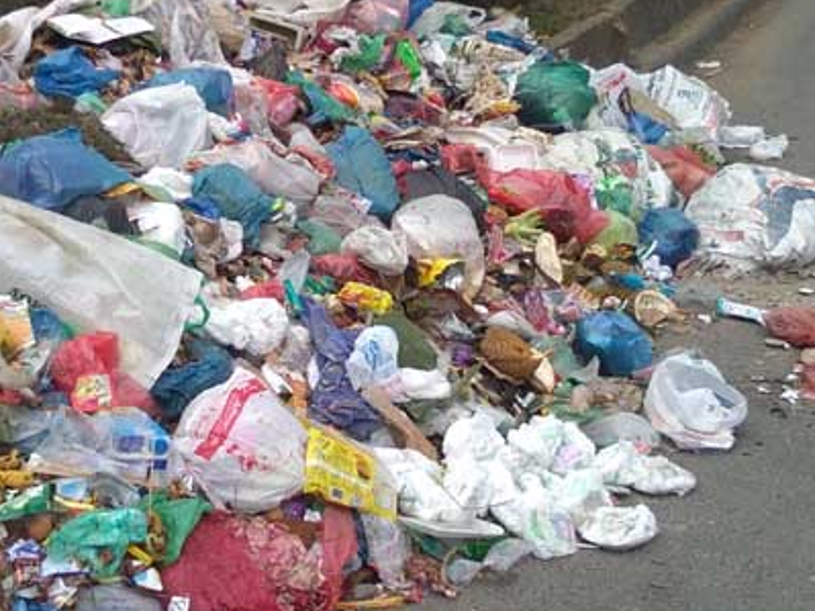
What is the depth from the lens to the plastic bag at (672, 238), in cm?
617.2
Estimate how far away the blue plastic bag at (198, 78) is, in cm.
602.0
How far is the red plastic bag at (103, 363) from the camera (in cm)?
412.5
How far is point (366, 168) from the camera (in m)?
5.949
